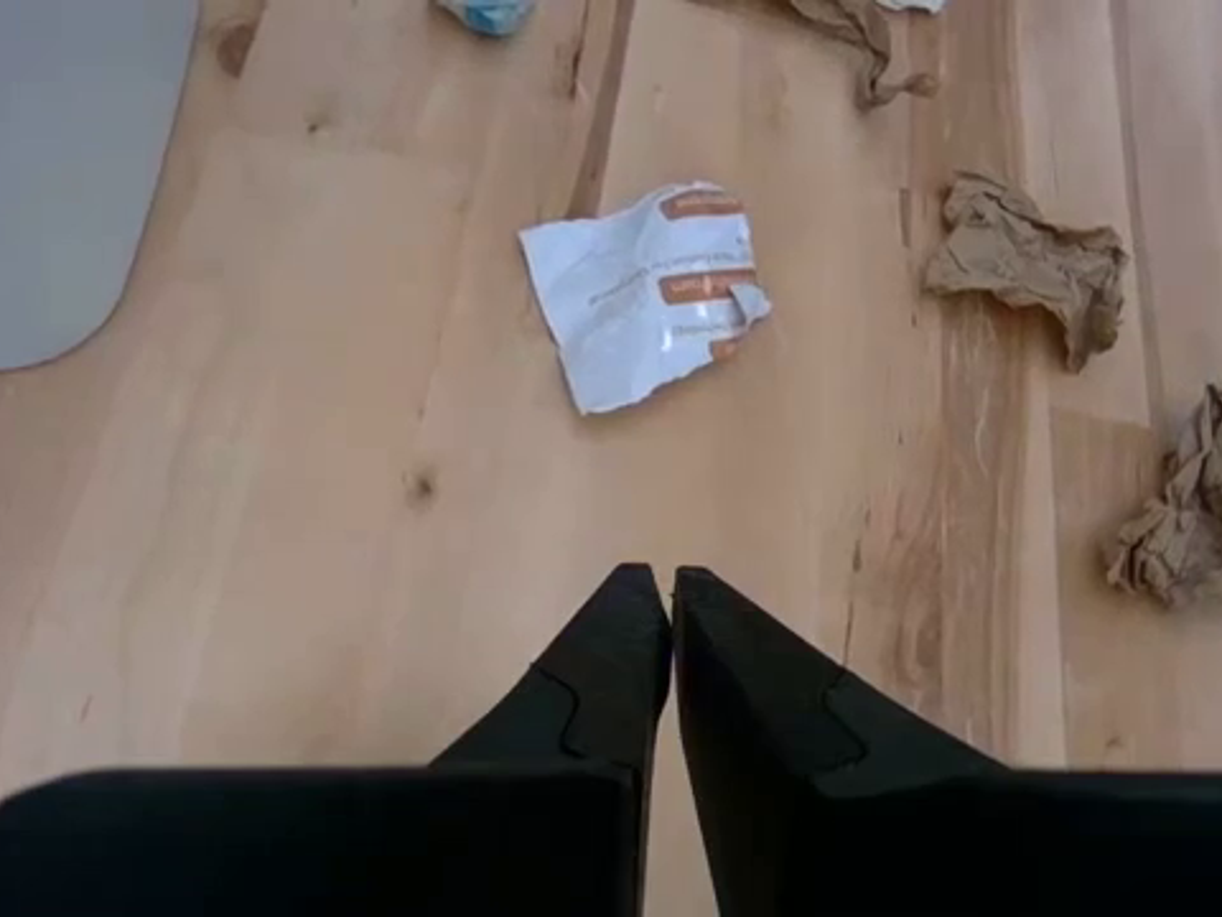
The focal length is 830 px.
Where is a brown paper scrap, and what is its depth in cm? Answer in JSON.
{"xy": [1011, 255], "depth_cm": 31.2}
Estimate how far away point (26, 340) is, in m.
0.24
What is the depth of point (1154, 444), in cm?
30.9
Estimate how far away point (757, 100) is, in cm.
32.6
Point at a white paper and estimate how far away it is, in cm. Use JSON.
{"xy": [650, 294], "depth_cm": 27.0}
